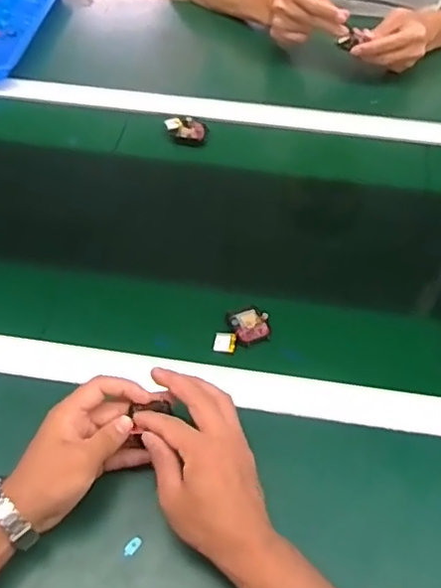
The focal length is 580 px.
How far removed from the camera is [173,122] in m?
0.777

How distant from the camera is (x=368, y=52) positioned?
82.9 cm

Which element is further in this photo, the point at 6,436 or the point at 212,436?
the point at 6,436

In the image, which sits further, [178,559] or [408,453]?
[408,453]

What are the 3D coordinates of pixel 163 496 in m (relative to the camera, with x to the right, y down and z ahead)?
(-0.043, 0.151, 0.424)

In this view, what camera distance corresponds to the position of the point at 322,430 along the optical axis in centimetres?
52.7

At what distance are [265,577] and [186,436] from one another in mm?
111

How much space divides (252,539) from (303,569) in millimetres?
39

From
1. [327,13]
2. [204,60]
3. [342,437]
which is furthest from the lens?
[204,60]

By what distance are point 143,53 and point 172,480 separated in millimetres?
808

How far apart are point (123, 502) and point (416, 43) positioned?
717 mm

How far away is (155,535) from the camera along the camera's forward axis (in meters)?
0.459

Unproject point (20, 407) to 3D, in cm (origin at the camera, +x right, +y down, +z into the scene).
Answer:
(-20.8, 11.8, 59.3)

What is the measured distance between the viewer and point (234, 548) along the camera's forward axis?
39.4 centimetres

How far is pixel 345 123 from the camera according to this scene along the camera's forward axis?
32.58 inches

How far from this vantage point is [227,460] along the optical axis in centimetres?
41.9

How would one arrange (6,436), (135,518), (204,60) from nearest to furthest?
1. (135,518)
2. (6,436)
3. (204,60)

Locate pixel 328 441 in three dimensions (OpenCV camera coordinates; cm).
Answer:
(9.8, 13.4, 52.3)

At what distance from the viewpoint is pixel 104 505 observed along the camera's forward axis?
471 mm

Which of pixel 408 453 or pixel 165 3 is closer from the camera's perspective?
pixel 408 453

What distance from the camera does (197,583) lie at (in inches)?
17.26

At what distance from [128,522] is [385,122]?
2.079 ft

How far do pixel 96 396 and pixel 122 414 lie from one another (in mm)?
29
